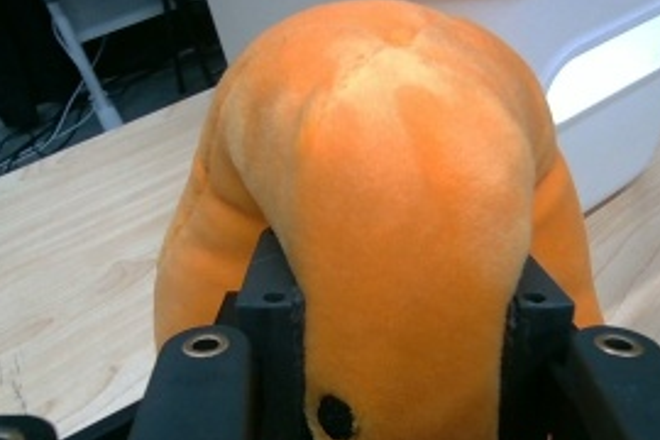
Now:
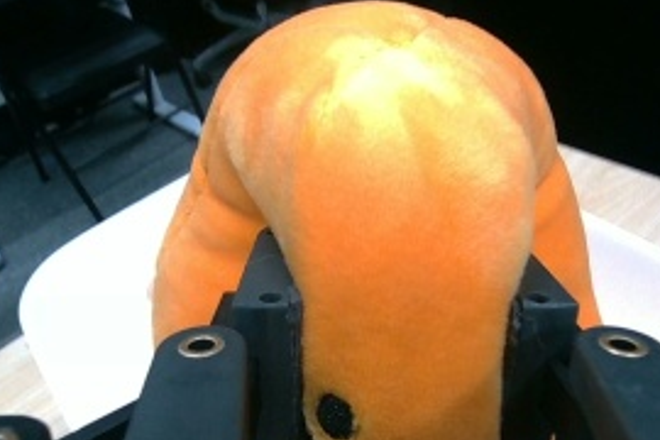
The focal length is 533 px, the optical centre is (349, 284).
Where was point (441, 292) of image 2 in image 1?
moved
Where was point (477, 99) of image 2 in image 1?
moved
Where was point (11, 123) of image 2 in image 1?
[163, 36]
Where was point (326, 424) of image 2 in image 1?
moved
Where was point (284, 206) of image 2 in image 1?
moved
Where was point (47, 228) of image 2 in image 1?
hidden
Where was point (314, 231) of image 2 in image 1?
moved
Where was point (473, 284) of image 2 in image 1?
moved
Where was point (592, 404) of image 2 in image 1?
on the gripper
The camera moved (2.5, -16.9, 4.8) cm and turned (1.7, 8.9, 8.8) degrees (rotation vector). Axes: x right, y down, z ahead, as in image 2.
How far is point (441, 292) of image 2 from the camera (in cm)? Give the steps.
In image 1: it moved, so can't triangulate
Depth ≈ 7.9 cm
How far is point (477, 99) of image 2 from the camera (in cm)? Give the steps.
In image 1: it moved, so can't triangulate
Depth ≈ 8.1 cm
